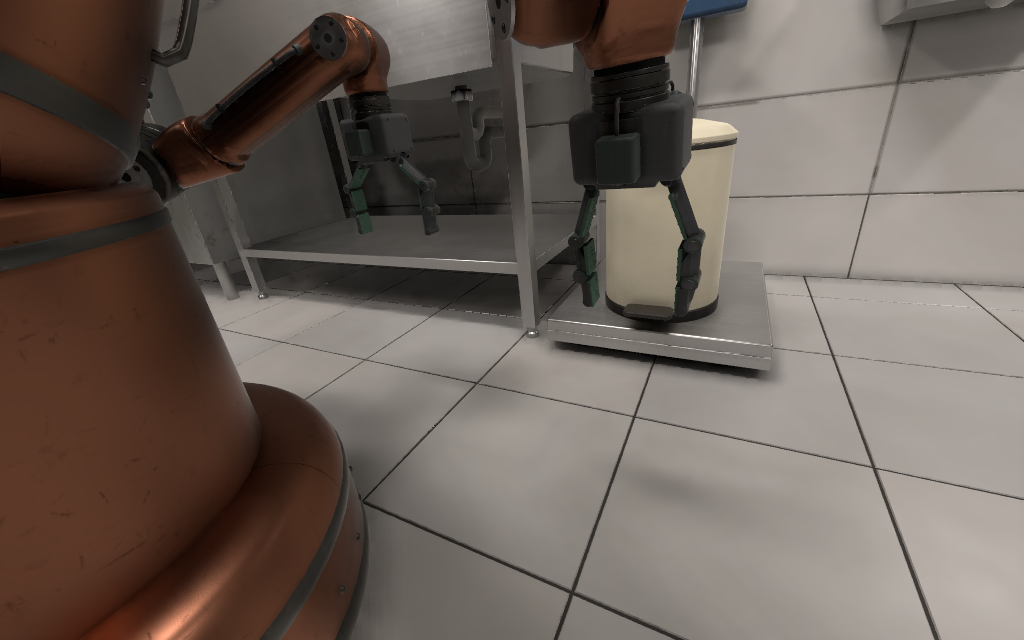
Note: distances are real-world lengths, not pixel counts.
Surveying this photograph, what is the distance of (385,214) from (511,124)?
1.206 m

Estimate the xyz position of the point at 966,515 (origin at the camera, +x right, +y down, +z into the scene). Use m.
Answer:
(0.552, 0.238, 0.491)

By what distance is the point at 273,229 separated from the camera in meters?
1.661

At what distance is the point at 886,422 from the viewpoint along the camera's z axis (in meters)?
0.643

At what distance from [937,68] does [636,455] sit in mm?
1154

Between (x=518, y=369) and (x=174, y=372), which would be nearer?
(x=174, y=372)

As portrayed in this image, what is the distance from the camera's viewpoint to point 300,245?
140.1 cm

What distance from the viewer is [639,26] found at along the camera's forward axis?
29.1 cm

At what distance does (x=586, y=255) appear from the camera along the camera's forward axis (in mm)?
427

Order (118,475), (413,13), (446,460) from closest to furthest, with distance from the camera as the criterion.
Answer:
(118,475)
(446,460)
(413,13)

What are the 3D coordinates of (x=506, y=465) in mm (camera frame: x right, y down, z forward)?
(-9, 231, 640)

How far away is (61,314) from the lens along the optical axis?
0.247m

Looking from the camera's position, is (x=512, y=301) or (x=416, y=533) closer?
(x=416, y=533)

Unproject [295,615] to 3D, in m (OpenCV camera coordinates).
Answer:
(-0.180, 0.246, 0.336)

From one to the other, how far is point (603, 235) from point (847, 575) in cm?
116.2

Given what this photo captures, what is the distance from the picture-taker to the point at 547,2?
0.839 ft

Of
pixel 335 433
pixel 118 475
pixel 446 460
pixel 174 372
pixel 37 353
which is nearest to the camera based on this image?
pixel 37 353

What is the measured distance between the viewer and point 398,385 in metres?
0.888

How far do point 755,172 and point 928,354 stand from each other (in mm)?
629

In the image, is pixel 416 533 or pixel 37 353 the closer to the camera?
pixel 37 353

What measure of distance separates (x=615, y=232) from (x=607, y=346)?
0.247 m

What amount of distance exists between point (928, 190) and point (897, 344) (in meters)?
0.488

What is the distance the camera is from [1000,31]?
86.9cm
